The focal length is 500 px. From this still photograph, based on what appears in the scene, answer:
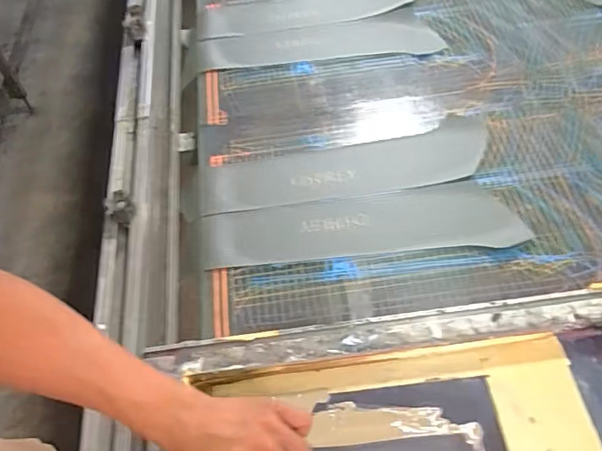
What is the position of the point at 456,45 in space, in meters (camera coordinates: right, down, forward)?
(0.264, -0.306, 0.879)

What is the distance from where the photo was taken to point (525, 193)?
2.254 feet

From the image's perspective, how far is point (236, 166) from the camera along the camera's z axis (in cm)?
74.7

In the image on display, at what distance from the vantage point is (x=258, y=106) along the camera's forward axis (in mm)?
821

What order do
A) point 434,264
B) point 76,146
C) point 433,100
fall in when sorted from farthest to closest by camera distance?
point 76,146
point 433,100
point 434,264

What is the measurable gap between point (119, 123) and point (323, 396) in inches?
20.28

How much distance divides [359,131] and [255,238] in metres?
0.24

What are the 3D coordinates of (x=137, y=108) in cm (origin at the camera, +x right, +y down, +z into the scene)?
(-25.1, -17.8, 77.9)

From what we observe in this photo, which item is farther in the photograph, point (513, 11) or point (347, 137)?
point (513, 11)

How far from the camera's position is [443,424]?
0.52 m

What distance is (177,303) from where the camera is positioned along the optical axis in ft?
2.14

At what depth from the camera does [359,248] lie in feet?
2.13

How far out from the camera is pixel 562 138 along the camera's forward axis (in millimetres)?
741

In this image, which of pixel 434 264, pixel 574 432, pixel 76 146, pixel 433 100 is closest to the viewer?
pixel 574 432

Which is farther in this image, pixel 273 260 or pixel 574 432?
pixel 273 260

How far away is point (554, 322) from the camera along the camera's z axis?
549 millimetres

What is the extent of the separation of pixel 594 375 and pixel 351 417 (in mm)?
268

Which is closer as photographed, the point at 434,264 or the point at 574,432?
the point at 574,432

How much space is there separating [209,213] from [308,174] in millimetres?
151

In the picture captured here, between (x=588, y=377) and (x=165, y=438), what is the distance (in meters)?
0.44

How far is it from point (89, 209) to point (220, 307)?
4.251 ft

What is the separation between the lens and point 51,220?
175.2 cm

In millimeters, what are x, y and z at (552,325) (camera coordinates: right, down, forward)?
(276, 111, 549)
